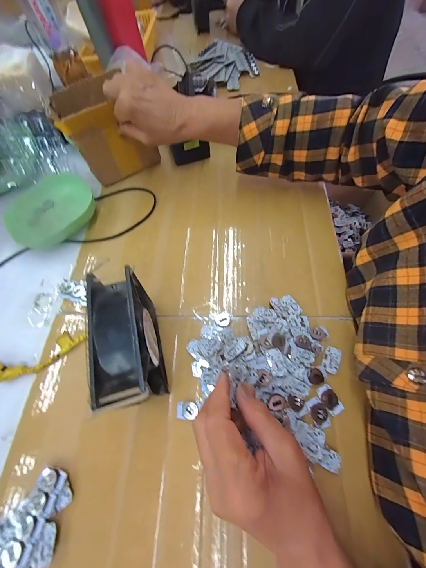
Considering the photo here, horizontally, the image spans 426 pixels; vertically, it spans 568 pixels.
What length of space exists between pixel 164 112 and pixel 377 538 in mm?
527

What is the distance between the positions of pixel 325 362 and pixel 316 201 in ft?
0.901

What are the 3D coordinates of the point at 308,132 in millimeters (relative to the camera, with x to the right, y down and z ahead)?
(127, -202, 291)

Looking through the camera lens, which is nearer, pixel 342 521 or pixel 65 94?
pixel 342 521

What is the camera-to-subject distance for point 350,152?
281 mm

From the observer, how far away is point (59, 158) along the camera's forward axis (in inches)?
16.65

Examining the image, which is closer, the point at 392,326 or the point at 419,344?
the point at 419,344

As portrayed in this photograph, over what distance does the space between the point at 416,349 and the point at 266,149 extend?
0.294 metres

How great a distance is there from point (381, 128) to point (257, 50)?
579 millimetres

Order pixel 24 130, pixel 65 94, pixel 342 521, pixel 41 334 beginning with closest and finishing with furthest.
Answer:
pixel 342 521
pixel 41 334
pixel 65 94
pixel 24 130

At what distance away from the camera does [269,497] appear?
0.146m

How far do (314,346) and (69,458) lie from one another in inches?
12.42

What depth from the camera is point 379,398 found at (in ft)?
0.676

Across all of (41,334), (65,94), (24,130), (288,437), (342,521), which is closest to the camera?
(288,437)

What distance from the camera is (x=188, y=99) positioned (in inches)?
11.90

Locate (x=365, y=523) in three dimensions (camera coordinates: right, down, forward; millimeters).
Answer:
(149, 233, 213)

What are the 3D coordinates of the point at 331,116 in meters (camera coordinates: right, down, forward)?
(0.150, -0.212, 0.277)

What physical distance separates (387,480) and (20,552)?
34.7 cm

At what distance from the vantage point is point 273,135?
11.58 inches

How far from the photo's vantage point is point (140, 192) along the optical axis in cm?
40.3

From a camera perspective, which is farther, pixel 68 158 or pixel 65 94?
pixel 68 158

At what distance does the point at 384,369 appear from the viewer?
0.210 meters

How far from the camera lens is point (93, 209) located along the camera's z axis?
1.271 feet
